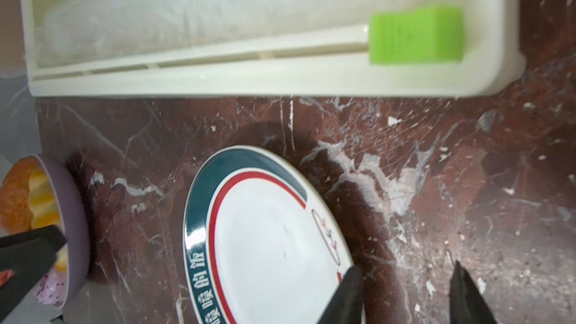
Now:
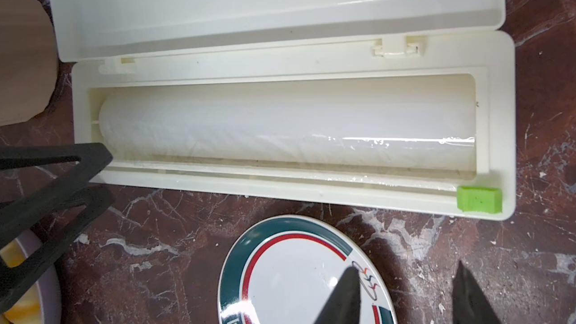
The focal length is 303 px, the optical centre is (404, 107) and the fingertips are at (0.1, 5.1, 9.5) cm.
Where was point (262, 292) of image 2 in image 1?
[229, 244]
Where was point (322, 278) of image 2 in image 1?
[284, 231]
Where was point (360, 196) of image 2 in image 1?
[264, 77]
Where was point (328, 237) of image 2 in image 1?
[285, 177]
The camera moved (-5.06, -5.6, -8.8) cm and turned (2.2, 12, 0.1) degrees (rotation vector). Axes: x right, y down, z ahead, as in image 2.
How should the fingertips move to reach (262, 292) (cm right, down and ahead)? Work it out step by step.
In image 1: (229, 244)
Lens distortion: small
Without the rotation = (229, 244) rotated by (-2.2, -12, -0.1) degrees = (126, 283)
Disparity in x = 126 − 262 = -136 px
Pixels from centre = 126 − 404 = -278 px
Depth = (focal length × move right − pixels from centre × move ahead) / disparity = (303 × (-5.06) − (-278) × (-8.8)) / (-136) = (-1533.18 − 2446.4) / (-136) = -3979.58 / (-136) = 29.3 cm
Right of the camera ≈ -13.7 cm
Down from the camera ≈ 16.7 cm
From the fingertips = (right, down, depth) − fingertips = (-13.7, 16.7, 29.3) − (0.1, 5.1, 9.5) = (-13.8, 11.6, 19.8) cm
Would the fingertips close on that exact spot? no
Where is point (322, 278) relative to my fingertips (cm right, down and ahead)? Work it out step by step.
In image 1: (284, 231)
Lens distortion: small
Without the rotation = (284, 231) rotated by (-2.2, -12, -0.1) degrees = (200, 261)
Disparity in x = 200 − 322 = -122 px
Pixels from centre = 200 − 404 = -204 px
Depth = (focal length × move right − pixels from centre × move ahead) / disparity = (303 × (-5.06) − (-204) × (-8.8)) / (-122) = (-1533.18 − 1795.2) / (-122) = -3328.38 / (-122) = 27.3 cm
Right of the camera ≈ -7.4 cm
Down from the camera ≈ 14.4 cm
From the fingertips = (right, down, depth) − fingertips = (-7.4, 14.4, 27.3) − (0.1, 5.1, 9.5) = (-7.5, 9.3, 17.8) cm
Would the fingertips close on that exact spot? no
